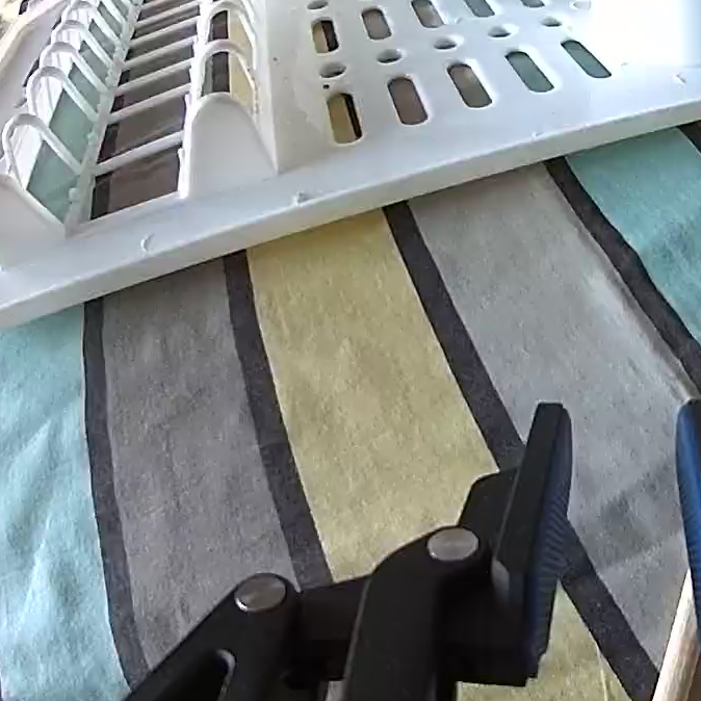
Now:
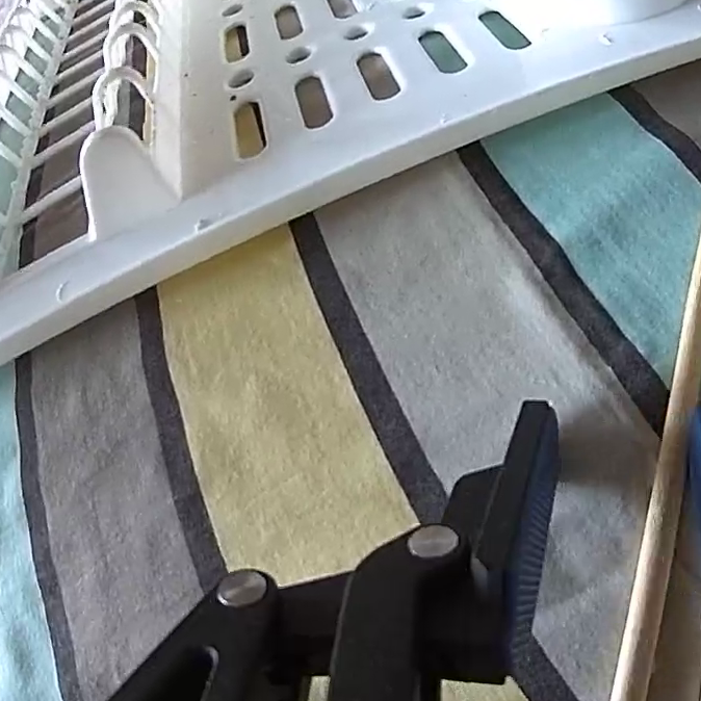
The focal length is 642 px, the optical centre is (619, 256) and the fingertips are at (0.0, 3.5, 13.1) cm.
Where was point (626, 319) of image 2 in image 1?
[693, 322]
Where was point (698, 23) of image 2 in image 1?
out of view
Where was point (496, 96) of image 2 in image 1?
[583, 118]
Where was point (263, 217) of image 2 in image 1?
[359, 200]
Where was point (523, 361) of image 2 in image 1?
[603, 349]
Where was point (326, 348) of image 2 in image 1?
[419, 323]
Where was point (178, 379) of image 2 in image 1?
[269, 337]
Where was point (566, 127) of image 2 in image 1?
[640, 153]
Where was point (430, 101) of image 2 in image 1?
[521, 115]
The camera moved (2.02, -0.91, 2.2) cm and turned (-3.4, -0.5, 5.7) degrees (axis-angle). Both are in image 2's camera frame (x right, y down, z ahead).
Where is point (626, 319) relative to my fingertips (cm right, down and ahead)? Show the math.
Same point in image 1: (693, 322)
Lens distortion: small
Corrected for the turn = (693, 322) rotated by (3.4, 0.5, -5.7) degrees = (703, 276)
Parallax in x = 703 - 626 = 77 px
Pixels from centre = 703 - 619 = 84 px
Depth = (focal length * move right - pixels from centre * move ahead) / parallax = (642 * 2.02 - 84 * 2.2) / 77 = (1296.84 - 184.8) / 77 = 1112.04 / 77 = 14.4 cm
Right of the camera = (x - centre x) * depth / focal length = (626 - 619) * 14.4 / 642 = 0.2 cm
Down from the camera = (y - centre y) * depth / focal length = (319 - 256) * 14.4 / 642 = 1.4 cm
Offset = (right, down, depth) - fingertips = (0.2, 1.4, 14.4) - (0.0, 3.5, 13.1) = (0.2, -2.1, 1.3) cm
Is that point where the fingertips would close? no
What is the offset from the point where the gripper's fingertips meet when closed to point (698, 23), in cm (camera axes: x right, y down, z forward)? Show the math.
Same point in image 1: out of view, so can't triangulate
Depth by eye ≈ 19.9 cm
Right of the camera ≈ 2.6 cm
Down from the camera ≈ -7.6 cm
Offset = (right, down, depth) - fingertips = (2.6, -7.6, 19.9) - (0.0, 3.5, 13.1) = (2.6, -11.1, 6.8) cm
Is that point where the fingertips would close? no
